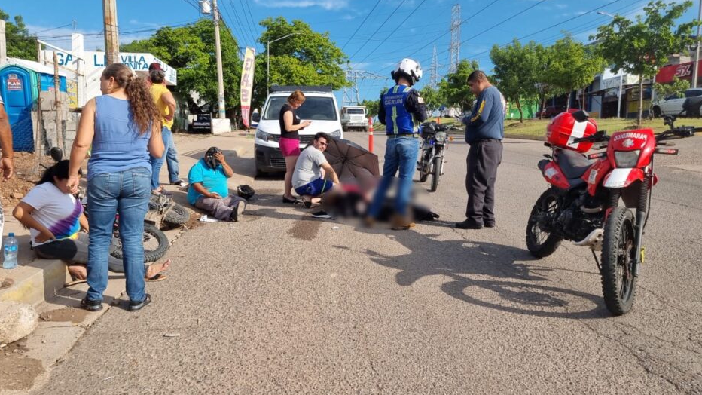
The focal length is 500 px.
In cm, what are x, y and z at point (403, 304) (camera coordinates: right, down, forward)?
(40, 82, 382)

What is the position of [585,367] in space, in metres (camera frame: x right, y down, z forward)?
(1.35, 0.98, 2.88)

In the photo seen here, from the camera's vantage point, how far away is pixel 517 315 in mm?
3612

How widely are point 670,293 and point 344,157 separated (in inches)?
153

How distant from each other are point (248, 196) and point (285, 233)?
2190 millimetres

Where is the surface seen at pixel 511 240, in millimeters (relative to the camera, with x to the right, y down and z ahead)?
(1796, 484, 5605)

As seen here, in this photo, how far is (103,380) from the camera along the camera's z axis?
2811 mm

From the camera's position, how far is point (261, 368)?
2.90 m

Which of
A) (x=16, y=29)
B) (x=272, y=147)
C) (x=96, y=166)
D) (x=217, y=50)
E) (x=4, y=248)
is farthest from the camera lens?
(x=16, y=29)

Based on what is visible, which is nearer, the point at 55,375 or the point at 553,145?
the point at 55,375

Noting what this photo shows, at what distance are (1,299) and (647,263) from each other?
5.41 m

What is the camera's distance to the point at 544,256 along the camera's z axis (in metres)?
4.90

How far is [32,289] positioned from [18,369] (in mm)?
1087

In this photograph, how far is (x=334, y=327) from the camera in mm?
3434

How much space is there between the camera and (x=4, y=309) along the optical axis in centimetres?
326

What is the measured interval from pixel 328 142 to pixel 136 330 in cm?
256

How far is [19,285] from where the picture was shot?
3.71 meters

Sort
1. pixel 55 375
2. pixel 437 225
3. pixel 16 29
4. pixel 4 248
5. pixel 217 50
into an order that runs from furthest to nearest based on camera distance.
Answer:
pixel 16 29
pixel 217 50
pixel 437 225
pixel 4 248
pixel 55 375

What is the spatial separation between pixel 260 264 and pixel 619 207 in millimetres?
3122

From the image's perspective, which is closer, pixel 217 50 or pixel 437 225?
pixel 437 225

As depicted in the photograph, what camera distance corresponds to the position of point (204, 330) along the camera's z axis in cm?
342

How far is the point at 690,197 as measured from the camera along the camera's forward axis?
8.36m

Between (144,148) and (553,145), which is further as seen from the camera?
(553,145)
